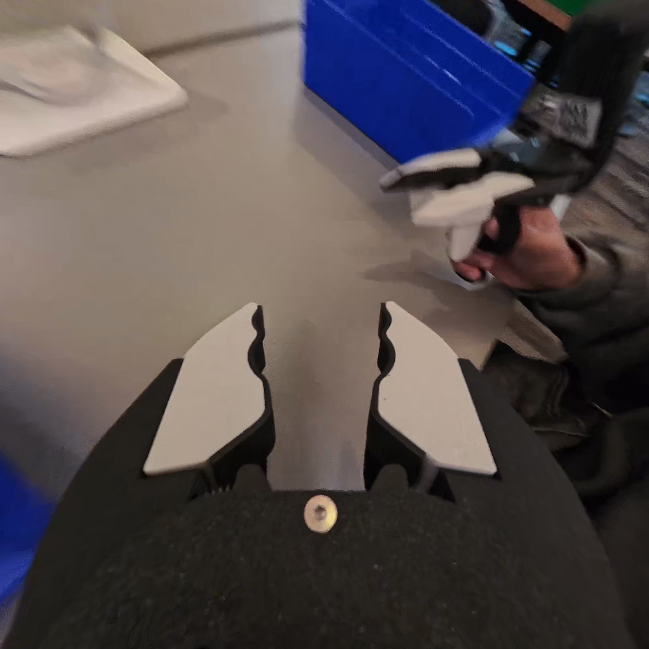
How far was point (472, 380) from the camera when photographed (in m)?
0.08

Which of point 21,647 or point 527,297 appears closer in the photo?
point 21,647

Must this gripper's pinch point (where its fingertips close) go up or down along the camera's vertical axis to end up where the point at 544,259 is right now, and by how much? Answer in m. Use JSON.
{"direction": "up", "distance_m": 0.053}

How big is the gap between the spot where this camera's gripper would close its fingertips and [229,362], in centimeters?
6.6

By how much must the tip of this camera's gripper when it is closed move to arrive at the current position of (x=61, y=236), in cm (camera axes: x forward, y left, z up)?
(10.2, 23.6, 6.9)

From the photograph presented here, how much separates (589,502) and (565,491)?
0.32 metres

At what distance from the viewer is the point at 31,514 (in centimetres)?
16.8

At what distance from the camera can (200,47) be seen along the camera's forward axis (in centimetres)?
41.0

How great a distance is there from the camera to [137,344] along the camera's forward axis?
22.4cm

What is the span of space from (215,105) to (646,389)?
63.3cm

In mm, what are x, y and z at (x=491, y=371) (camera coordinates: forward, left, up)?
(367, -225, -64)

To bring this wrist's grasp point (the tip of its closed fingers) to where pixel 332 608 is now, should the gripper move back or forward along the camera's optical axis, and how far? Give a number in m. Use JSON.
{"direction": "back", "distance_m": 0.104}

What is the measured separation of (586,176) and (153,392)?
317mm

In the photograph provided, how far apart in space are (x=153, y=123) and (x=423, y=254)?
364mm

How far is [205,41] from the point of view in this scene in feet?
1.38

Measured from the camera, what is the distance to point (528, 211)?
24.3 centimetres

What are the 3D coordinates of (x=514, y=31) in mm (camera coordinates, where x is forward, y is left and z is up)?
(2786, -1942, 2994)

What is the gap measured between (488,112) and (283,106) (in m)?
0.34

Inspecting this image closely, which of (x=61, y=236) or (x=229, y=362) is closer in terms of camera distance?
(x=229, y=362)

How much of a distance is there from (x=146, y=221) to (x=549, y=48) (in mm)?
1906

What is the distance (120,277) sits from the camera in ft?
0.80

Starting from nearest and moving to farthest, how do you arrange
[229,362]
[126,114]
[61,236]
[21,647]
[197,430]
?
[21,647] < [197,430] < [229,362] < [61,236] < [126,114]

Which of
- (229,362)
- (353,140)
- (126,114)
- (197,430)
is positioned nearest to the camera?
(197,430)

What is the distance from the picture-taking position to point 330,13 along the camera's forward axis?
13.37 inches

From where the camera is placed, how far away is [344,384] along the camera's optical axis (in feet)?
0.82

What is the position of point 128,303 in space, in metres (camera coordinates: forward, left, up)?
(0.236, 0.169, 0.018)

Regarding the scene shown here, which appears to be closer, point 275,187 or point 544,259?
point 544,259
